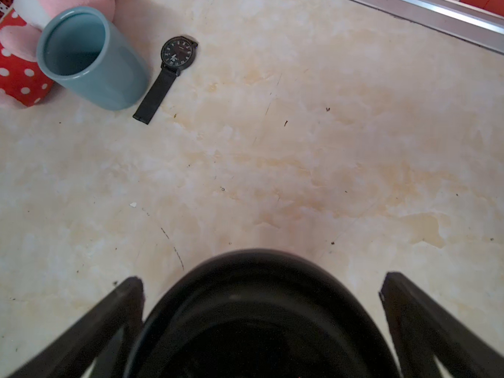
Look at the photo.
Distance of the wristwatch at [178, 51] from the gripper fingertips?
approximately 28.6 cm
Measured only along the gripper's pointing direction, how far away from the fingertips is the grey-blue mug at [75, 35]?
approximately 21.9 cm
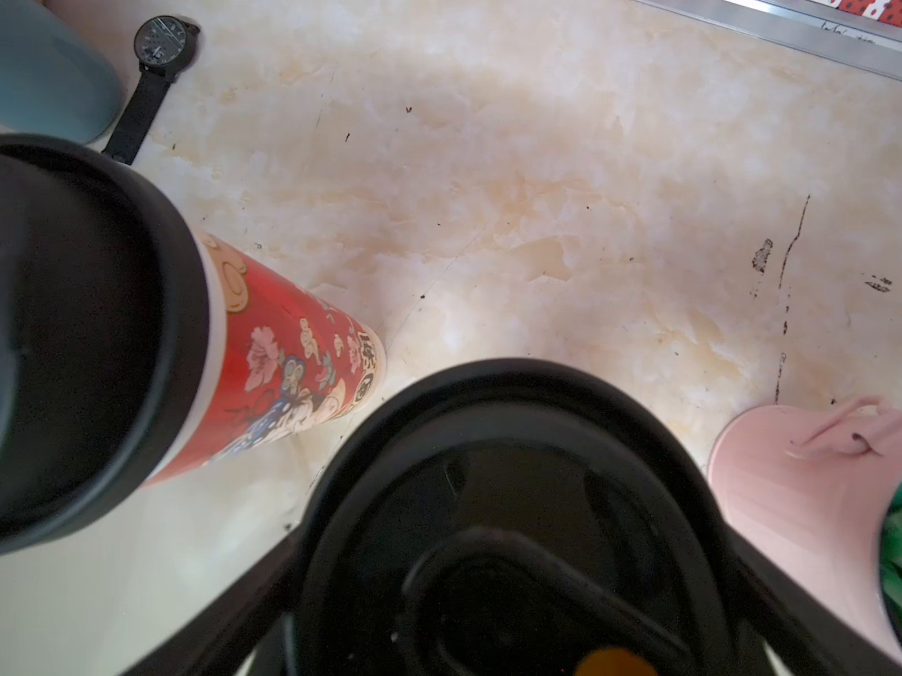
Distance of the black watch from the gripper fingertips?
approximately 40.2 cm
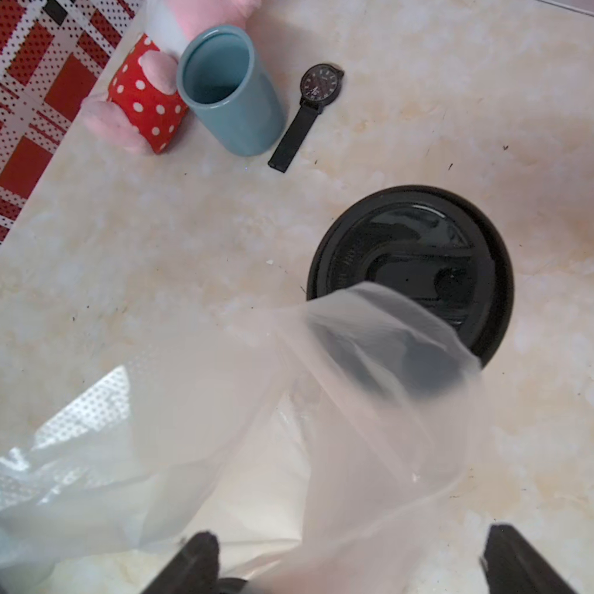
Distance of the grey-blue mug from the gripper fingertips?
approximately 36.5 cm
